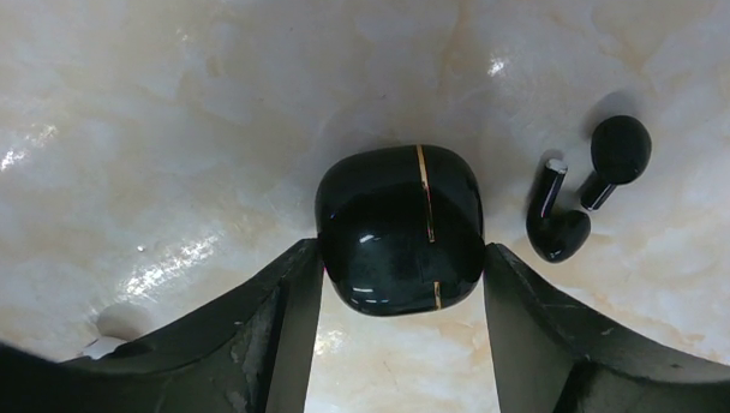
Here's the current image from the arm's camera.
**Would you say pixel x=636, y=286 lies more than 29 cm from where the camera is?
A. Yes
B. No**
B

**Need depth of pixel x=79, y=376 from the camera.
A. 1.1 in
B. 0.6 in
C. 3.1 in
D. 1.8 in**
D

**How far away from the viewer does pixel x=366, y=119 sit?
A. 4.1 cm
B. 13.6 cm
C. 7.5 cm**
B

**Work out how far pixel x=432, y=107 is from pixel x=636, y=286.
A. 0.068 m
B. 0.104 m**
B

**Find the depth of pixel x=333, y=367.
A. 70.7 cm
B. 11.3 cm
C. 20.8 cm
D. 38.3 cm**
C

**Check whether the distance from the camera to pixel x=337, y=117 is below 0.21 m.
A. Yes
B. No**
A

